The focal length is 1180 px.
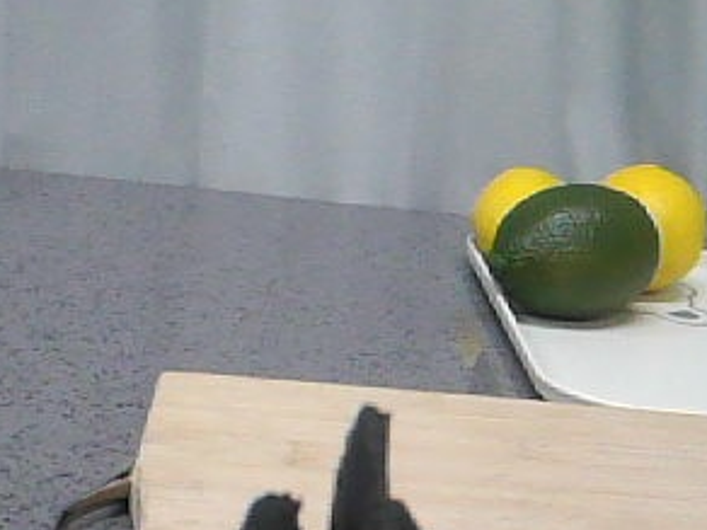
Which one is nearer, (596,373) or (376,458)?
(376,458)

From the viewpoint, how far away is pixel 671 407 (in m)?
0.474

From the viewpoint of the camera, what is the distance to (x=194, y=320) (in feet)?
1.702

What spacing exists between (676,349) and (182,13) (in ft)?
1.210

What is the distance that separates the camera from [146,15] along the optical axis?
733 mm

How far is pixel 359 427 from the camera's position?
0.133m

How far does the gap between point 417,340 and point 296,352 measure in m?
0.061

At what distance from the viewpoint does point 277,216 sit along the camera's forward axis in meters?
0.724

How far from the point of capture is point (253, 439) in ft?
1.206

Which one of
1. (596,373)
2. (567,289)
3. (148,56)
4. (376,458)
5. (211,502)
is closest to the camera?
(376,458)

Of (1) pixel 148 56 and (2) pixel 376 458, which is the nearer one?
(2) pixel 376 458

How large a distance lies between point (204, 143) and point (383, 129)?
0.379 ft

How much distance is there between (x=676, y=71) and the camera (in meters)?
0.759

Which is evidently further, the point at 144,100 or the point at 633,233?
the point at 144,100

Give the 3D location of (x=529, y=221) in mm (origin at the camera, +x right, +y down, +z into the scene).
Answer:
(82, -20, 555)

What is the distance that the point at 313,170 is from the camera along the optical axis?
77.5cm

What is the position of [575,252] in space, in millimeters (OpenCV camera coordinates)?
(101, -5, 542)

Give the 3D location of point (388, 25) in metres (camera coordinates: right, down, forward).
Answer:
(0.022, -0.149, 0.748)

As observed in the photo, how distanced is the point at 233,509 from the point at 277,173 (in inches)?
18.49

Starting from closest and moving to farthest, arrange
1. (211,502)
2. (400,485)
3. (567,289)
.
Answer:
(211,502)
(400,485)
(567,289)

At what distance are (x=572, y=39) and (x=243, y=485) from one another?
0.500m

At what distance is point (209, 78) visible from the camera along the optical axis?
75.0 centimetres

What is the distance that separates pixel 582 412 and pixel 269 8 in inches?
15.86
